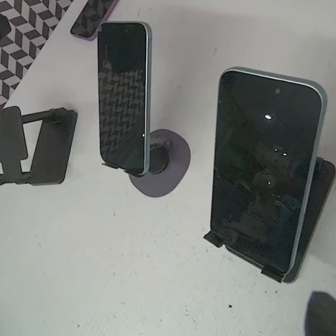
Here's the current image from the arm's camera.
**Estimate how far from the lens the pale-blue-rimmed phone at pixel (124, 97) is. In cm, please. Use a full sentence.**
From the lens, the pale-blue-rimmed phone at pixel (124, 97) is about 35.1 cm away.

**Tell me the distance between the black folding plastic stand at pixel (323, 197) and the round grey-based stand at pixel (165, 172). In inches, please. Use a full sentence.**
The black folding plastic stand at pixel (323, 197) and the round grey-based stand at pixel (165, 172) are 6.7 in apart.

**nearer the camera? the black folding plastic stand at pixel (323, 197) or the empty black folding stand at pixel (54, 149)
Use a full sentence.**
Of the black folding plastic stand at pixel (323, 197) and the empty black folding stand at pixel (54, 149), the one in front from the camera's view is the black folding plastic stand.

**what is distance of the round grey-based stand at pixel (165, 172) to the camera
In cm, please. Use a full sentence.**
The round grey-based stand at pixel (165, 172) sits 41.7 cm from the camera.

